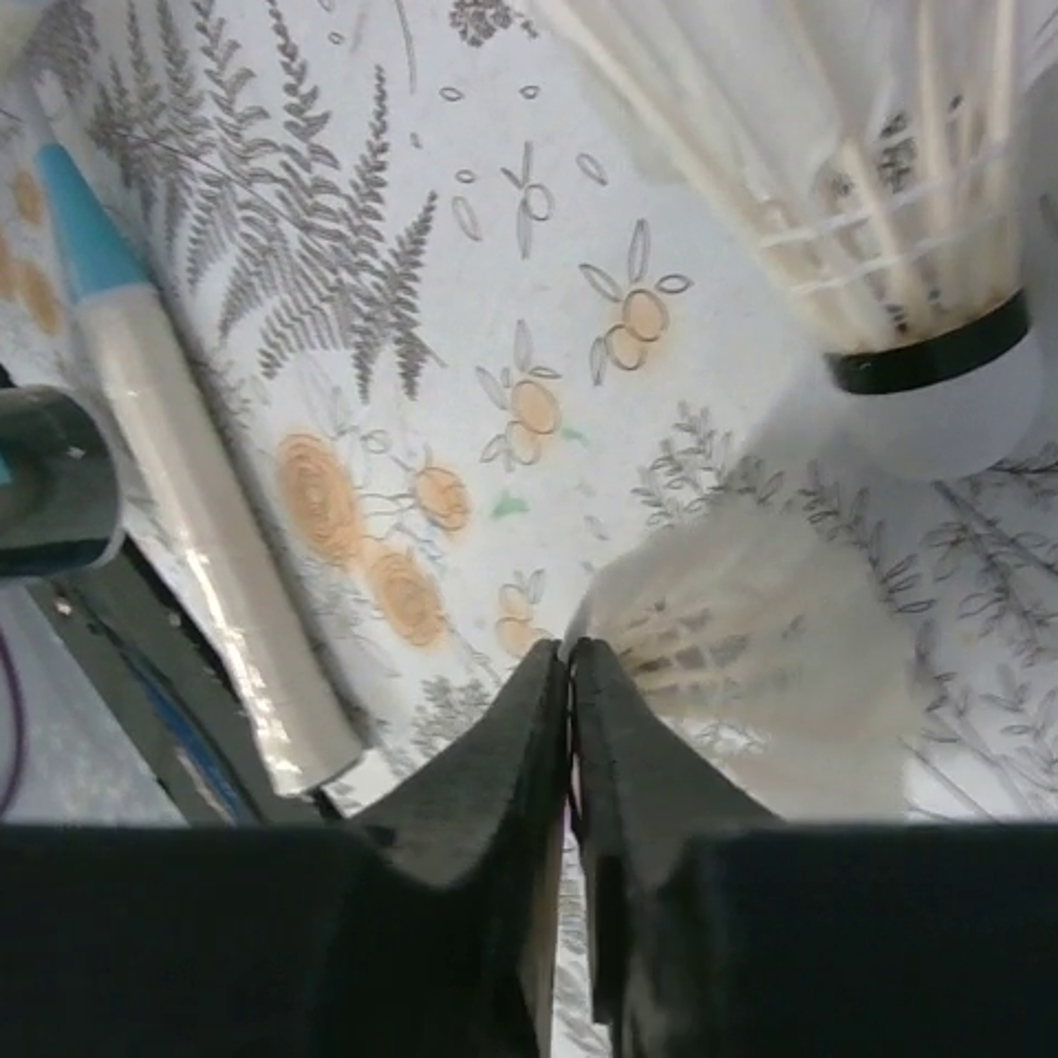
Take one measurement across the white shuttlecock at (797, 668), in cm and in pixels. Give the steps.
Actual span: about 6.3 cm
Edges: (651, 538), (904, 763)
Span in pixels = sqrt((904 - 651)^2 + (763 - 538)^2) = 339 px
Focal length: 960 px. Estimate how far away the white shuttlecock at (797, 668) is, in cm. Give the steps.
Depth = focal length * actual span / span in pixels = 960 * 6.3 / 339 = 17.8 cm
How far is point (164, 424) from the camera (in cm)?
27.9
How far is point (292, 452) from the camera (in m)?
0.274
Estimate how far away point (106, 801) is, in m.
0.532
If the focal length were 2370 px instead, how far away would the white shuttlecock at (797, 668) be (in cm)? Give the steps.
Depth = focal length * actual span / span in pixels = 2370 * 6.3 / 339 = 44.0 cm
